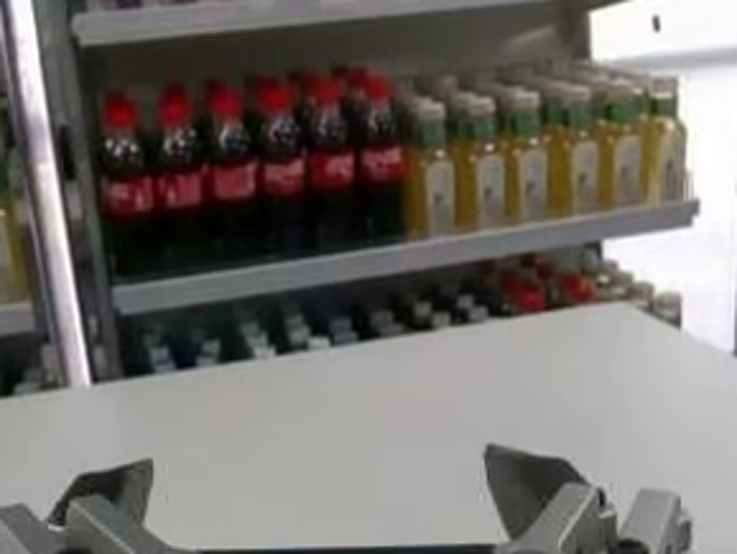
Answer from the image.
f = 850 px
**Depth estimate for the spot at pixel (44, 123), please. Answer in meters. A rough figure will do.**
0.96 m from the camera.

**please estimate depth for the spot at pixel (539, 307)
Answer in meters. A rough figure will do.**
It's 1.29 m away.

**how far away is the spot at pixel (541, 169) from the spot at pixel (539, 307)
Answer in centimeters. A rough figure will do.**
Somewhere around 20 cm.

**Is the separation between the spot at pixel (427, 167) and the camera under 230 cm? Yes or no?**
Yes

